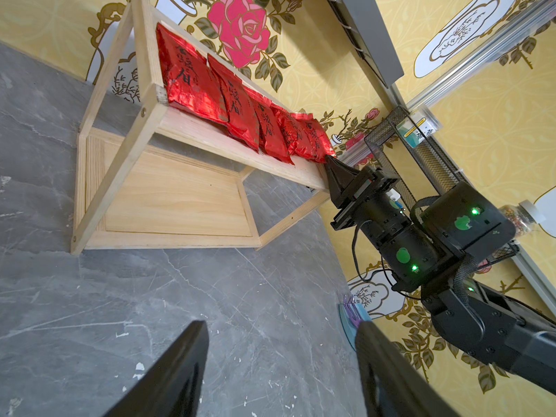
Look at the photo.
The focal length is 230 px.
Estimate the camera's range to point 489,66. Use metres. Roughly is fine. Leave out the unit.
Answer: 0.65
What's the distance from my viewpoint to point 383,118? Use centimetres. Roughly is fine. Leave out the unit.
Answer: 77
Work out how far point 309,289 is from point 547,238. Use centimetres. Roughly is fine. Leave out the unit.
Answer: 55
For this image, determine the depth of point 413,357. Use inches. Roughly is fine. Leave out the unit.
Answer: 26
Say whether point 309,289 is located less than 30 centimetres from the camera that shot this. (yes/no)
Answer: No.
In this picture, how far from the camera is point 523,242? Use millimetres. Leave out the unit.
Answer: 547
